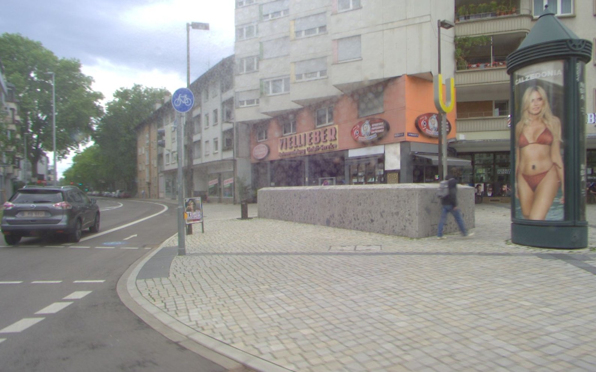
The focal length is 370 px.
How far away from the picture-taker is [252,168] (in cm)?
3413

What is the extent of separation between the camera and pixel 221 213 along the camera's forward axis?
79.6 ft

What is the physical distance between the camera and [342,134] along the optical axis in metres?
23.4

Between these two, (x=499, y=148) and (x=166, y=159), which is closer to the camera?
(x=499, y=148)

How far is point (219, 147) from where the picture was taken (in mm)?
37196

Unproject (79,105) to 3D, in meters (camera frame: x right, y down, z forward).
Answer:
(-38.53, -13.64, 66.17)

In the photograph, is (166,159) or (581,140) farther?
(166,159)

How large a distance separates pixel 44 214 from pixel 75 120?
216 ft

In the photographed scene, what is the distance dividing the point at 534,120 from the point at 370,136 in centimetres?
1312

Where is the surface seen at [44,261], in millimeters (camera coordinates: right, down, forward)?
(-5746, 1654, 8512)

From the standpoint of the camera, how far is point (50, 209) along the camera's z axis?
10.5 m

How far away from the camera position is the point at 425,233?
1019cm

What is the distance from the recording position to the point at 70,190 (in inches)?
464

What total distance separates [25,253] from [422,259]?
381 inches

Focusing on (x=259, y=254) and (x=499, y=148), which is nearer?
(x=259, y=254)

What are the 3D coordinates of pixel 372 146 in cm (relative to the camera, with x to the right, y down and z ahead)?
(432, -218, 2135)

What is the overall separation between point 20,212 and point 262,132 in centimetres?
2424

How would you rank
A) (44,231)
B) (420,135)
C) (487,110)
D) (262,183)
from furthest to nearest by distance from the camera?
(262,183)
(487,110)
(420,135)
(44,231)

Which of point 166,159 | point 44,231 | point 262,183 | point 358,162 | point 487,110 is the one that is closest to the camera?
point 44,231

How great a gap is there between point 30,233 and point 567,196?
44.2 ft

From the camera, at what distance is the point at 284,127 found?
30416mm

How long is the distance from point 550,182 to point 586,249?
162 centimetres

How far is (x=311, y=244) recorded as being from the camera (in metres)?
9.82
